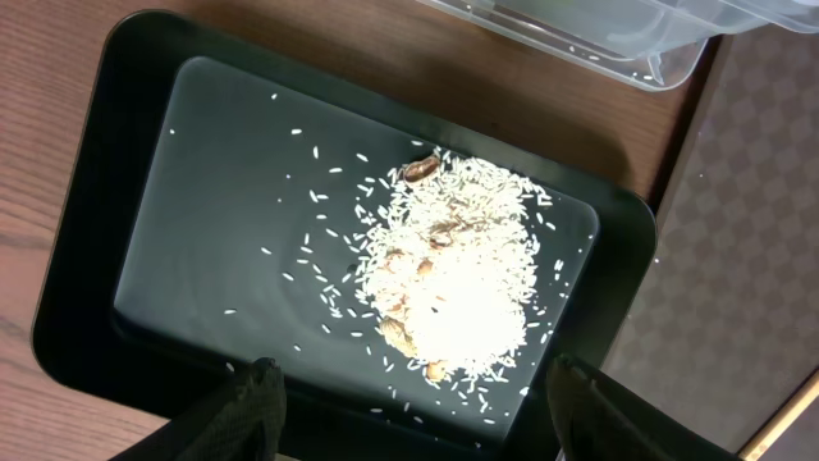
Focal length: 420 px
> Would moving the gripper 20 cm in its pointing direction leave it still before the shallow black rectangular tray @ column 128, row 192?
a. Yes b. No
b. No
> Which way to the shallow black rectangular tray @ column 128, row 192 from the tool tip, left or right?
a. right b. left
b. left
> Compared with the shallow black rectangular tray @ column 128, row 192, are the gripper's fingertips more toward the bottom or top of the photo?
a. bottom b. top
a. bottom
